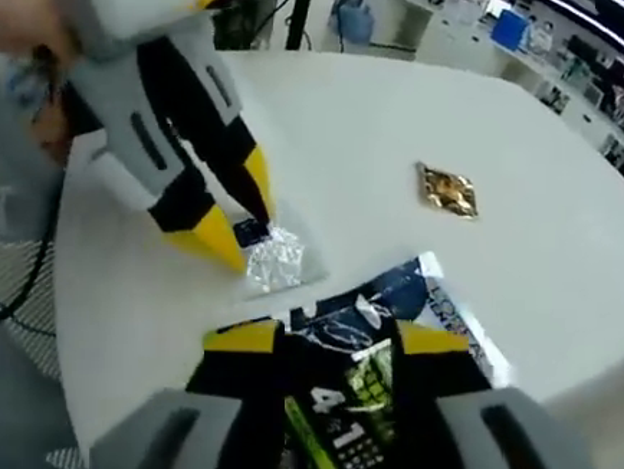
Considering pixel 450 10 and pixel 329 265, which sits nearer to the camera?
pixel 329 265

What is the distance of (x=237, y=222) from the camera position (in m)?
0.199

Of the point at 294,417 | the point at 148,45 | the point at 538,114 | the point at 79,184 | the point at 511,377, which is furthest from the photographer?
the point at 538,114

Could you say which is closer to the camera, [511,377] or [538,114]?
[511,377]

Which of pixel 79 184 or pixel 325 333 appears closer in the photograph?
pixel 325 333

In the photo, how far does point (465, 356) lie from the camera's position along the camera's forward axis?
0.078 meters

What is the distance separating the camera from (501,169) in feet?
1.072

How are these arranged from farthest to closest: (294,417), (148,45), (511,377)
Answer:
1. (511,377)
2. (294,417)
3. (148,45)

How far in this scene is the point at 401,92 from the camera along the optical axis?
0.406m

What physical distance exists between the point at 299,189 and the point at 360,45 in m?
3.355

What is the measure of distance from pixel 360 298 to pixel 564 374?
18.3 cm

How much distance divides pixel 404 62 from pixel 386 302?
0.546 meters

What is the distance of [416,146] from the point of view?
0.311 m

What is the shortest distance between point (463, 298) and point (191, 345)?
0.579 feet

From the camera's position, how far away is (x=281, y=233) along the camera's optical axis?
0.201 m

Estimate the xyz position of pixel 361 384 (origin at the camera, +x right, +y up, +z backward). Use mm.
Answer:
(24, -79, -142)

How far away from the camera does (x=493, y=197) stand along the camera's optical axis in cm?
28.0

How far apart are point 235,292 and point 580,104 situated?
2351 millimetres

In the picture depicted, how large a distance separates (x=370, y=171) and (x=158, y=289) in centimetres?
19.8

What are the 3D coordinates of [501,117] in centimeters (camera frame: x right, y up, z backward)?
(36.2, 21.6, -46.4)

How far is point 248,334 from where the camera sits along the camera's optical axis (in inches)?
3.89

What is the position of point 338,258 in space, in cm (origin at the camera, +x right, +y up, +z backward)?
(1.7, -1.6, -19.7)

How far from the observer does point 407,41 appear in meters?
2.980
